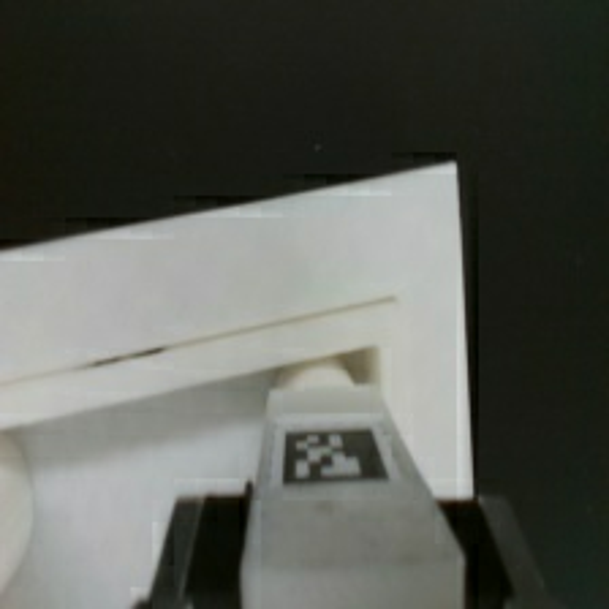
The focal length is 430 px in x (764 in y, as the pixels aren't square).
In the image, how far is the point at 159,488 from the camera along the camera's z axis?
153 millimetres

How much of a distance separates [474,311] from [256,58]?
0.095m

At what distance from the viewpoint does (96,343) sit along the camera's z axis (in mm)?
121

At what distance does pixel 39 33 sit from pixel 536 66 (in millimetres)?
173

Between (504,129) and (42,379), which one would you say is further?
(504,129)

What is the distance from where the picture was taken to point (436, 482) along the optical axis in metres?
0.133

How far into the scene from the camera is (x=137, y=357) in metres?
0.123

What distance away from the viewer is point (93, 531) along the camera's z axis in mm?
152

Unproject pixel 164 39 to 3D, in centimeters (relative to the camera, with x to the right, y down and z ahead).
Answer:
(-4.9, -4.9, 14.5)

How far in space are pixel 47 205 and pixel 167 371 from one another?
0.060m

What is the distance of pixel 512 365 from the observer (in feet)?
0.537

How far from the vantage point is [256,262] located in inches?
4.86

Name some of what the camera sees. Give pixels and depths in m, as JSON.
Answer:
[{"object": "slab", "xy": [218, 300], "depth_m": 0.123}]

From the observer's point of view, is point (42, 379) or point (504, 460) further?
point (504, 460)

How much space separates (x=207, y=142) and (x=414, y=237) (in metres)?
0.073

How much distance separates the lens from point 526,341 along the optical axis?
16.4 centimetres

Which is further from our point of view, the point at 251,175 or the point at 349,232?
the point at 251,175

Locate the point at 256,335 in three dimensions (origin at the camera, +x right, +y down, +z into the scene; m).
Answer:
(-0.015, 0.006, 0.126)
